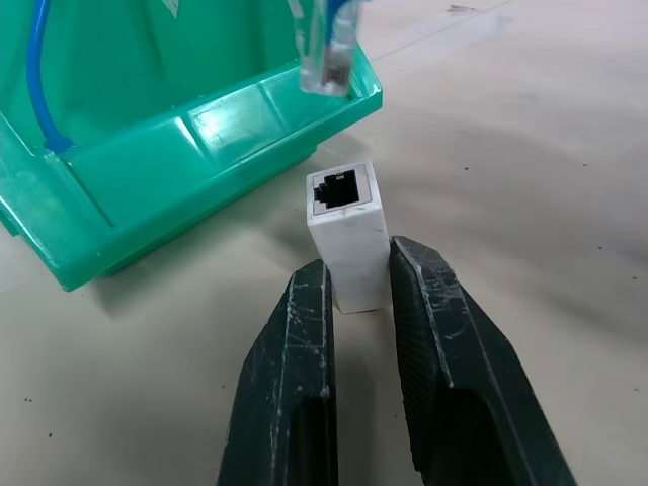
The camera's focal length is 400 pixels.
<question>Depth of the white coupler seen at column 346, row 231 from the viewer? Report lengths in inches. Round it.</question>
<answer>~4 inches.</answer>
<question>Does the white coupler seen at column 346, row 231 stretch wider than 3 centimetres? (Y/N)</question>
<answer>N.</answer>
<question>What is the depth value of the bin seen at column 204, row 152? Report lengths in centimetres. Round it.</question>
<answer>~12 centimetres.</answer>
